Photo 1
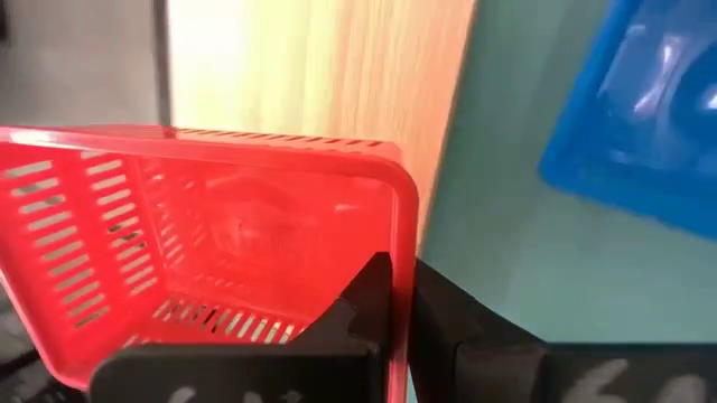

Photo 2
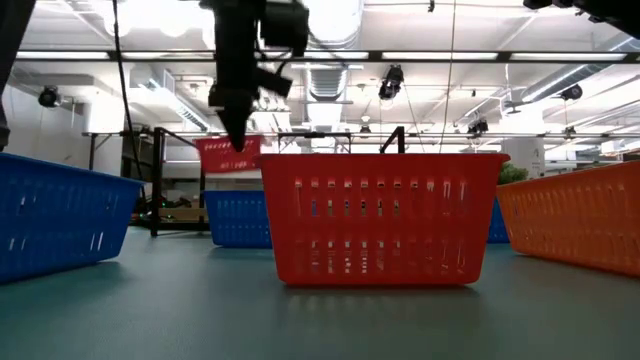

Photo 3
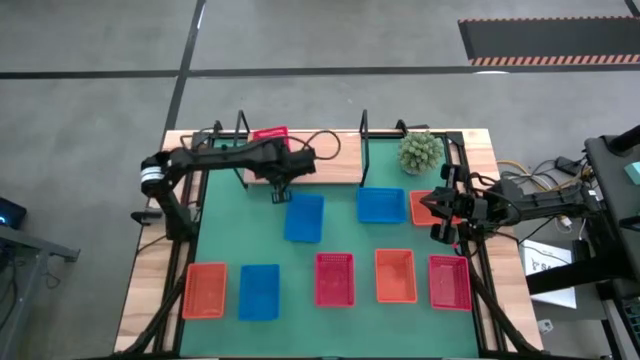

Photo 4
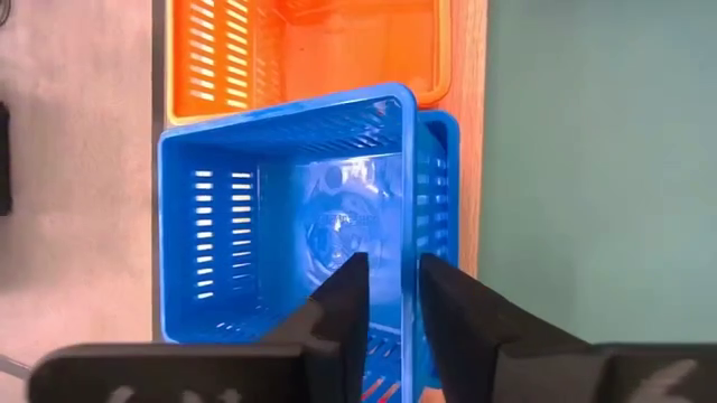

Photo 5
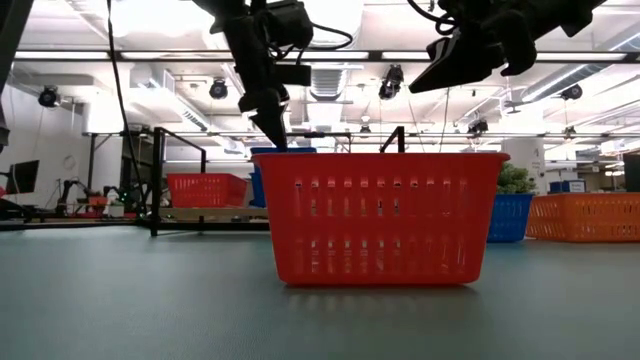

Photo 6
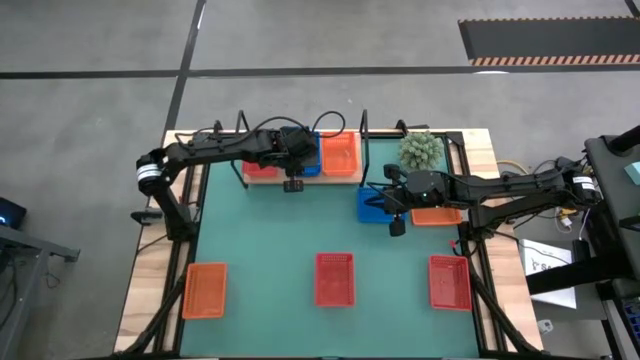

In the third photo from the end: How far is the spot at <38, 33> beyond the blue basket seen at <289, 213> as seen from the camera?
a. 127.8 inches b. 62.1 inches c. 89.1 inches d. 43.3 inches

b.

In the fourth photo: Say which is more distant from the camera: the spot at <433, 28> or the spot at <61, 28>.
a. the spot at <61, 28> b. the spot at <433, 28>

a.

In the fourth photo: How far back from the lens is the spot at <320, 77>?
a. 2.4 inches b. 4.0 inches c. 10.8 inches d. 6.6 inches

c.

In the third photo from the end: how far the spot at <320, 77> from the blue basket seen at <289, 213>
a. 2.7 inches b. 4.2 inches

b.

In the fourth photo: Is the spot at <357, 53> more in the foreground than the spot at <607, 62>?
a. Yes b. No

b.

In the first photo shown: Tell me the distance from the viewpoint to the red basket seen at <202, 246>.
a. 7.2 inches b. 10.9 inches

a.

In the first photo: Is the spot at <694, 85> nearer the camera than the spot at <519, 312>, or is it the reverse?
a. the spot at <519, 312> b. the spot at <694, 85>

b.

